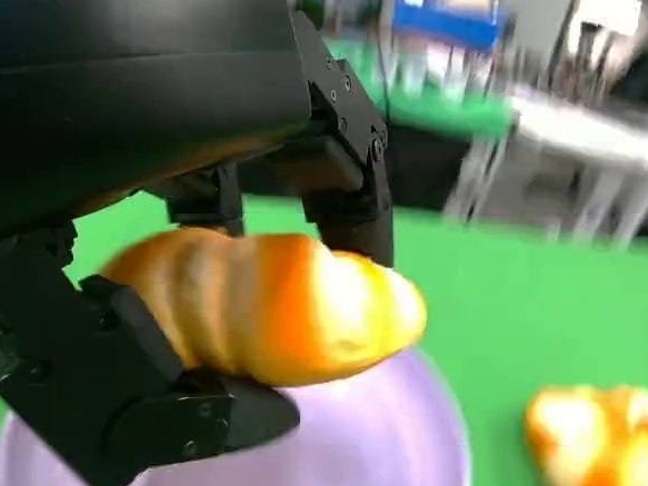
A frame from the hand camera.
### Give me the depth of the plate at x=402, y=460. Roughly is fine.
199 mm.

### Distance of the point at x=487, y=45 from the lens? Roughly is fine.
885 mm.

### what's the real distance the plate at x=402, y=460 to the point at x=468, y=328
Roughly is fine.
142 mm.

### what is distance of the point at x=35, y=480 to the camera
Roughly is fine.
157 mm.

